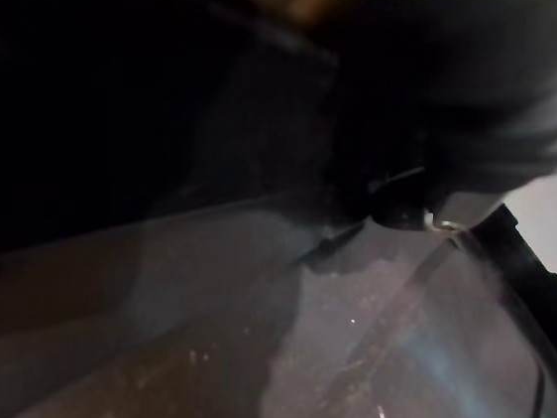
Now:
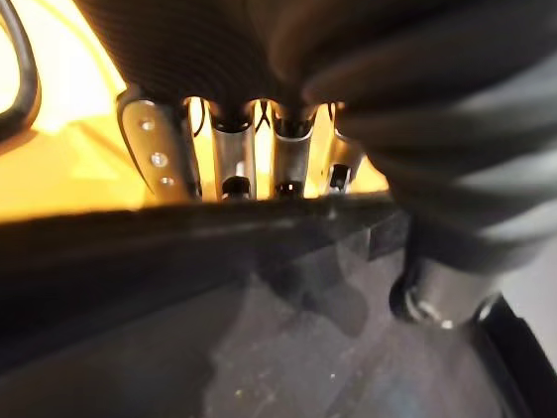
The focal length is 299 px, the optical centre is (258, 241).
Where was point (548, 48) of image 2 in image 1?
on the gripper
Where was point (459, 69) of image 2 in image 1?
on the gripper
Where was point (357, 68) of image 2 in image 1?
on the gripper
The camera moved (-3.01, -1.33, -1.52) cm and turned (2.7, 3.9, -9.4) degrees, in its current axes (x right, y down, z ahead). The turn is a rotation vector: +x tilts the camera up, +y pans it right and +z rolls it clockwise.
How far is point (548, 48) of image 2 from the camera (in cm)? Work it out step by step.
Match in image 1: it moves with the camera, so can't triangulate
Estimated depth: about 3.5 cm
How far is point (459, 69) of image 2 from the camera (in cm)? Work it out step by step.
Match in image 1: it moves with the camera, so can't triangulate
Estimated depth: about 3.7 cm
